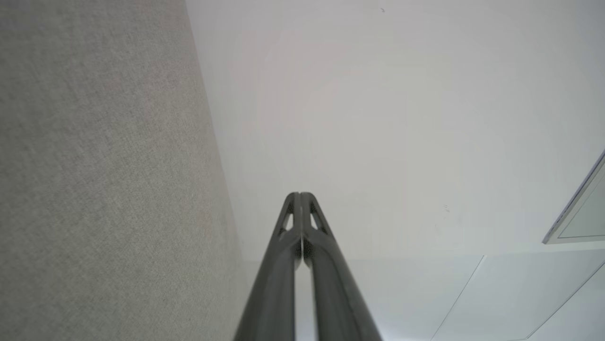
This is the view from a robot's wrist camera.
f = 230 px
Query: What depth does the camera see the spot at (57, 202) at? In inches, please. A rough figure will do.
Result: About 5 inches.
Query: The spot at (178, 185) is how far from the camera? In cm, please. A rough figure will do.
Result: About 27 centimeters.
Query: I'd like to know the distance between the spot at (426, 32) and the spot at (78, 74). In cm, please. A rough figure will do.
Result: About 55 centimeters.
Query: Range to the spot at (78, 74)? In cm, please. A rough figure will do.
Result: About 15 centimeters.
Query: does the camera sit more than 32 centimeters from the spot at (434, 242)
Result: Yes.
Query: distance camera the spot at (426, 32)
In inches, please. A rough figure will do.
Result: About 18 inches.
